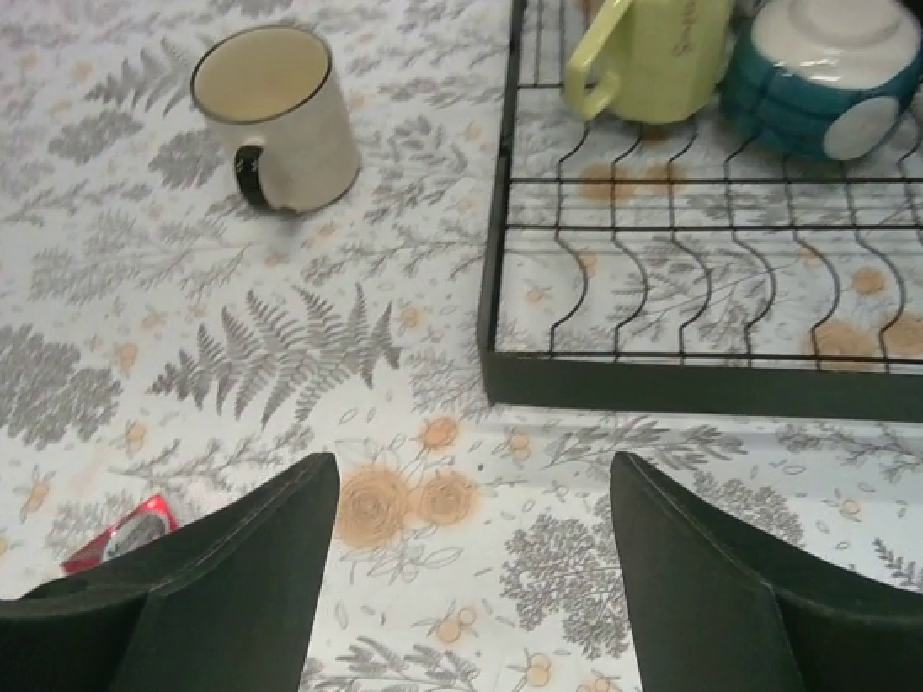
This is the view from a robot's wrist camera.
Question: If the cream mug at pixel (265, 85) were slid straight toward the yellow mug at pixel (654, 39), would it move left or right across the image?
Answer: right

Question: Which direction, left or right, would you tug the cream mug at pixel (265, 85) to get it farther from the middle of the image?
Answer: left

